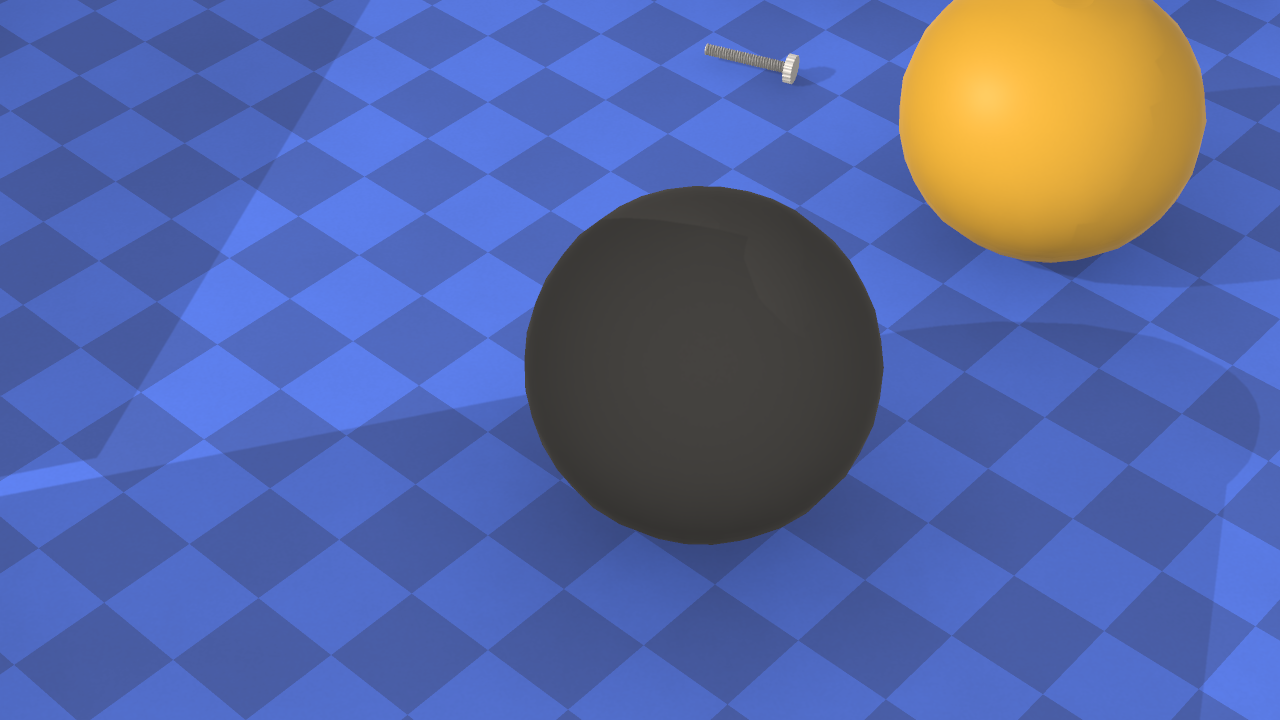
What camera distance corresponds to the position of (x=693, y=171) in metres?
0.495

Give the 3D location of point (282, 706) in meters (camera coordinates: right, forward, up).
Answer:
(-0.064, 0.378, -0.062)

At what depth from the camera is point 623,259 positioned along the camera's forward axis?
37.3cm

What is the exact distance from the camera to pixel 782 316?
367mm

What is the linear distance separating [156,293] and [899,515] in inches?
6.61

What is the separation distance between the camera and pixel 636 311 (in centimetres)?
36.7

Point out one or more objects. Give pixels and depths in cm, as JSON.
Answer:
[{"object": "ball", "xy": [703, 365], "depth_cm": 36.4}]

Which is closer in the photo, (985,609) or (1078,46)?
(985,609)

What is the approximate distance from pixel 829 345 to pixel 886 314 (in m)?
0.090

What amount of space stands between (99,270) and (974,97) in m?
0.192

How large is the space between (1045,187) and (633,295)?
111 mm

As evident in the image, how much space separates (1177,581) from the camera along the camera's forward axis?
404 millimetres

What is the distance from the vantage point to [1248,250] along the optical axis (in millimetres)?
477

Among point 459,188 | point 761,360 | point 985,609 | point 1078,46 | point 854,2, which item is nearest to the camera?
point 761,360

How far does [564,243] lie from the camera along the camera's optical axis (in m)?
0.475

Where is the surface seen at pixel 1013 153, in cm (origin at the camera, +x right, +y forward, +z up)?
(7.6, 43.5, 4.2)

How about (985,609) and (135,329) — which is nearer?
(985,609)

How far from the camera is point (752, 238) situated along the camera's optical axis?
373 millimetres
